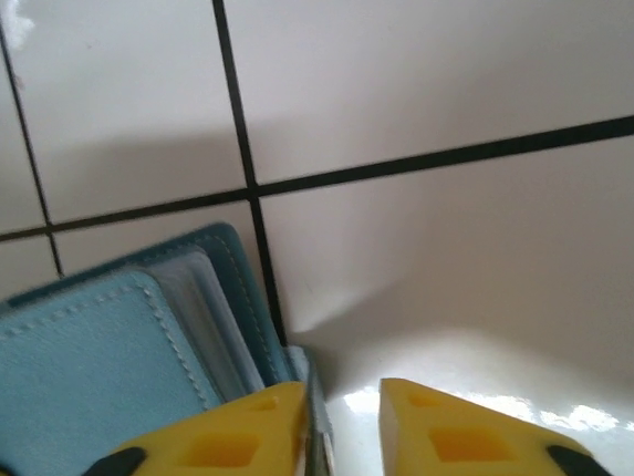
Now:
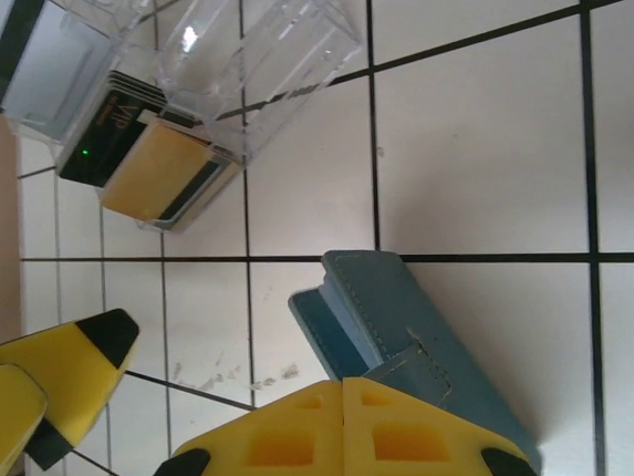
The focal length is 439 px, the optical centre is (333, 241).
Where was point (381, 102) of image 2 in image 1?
[2, 8]
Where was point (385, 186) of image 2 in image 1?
[34, 130]
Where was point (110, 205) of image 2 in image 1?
out of view
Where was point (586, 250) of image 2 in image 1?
[244, 184]
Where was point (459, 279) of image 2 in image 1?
[130, 243]
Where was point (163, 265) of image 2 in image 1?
out of view
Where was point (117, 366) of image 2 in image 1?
out of view
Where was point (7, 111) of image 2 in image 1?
out of view
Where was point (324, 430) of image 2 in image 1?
on the gripper
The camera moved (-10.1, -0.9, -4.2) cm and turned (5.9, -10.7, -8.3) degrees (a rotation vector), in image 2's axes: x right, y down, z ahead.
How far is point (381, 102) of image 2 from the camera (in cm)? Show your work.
In image 1: (2, 8)
Lens distortion: small
With the camera's turn undone = (2, 8) rotated by (-5.9, 10.7, 8.3) degrees = (155, 50)
Disparity in x = 155 - 381 = -226 px
Pixels from centre = 155 - 333 = -178 px
Depth = (focal length * move right - pixels from centre * move ahead) / disparity = (439 * (-10.1) - (-178) * (-4.2)) / (-226) = (-4433.9 - 747.6) / (-226) = -5181.5 / (-226) = 22.9 cm
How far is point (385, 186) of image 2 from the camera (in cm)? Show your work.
In image 1: (34, 130)
Lens distortion: small
With the camera's turn undone = (34, 130) rotated by (-5.9, 10.7, 8.3) degrees = (160, 154)
Disparity in x = 160 - 385 = -225 px
Pixels from centre = 160 - 333 = -173 px
Depth = (focal length * move right - pixels from centre * move ahead) / disparity = (439 * (-10.1) - (-173) * (-4.2)) / (-225) = (-4433.9 - 726.6) / (-225) = -5160.5 / (-225) = 22.9 cm
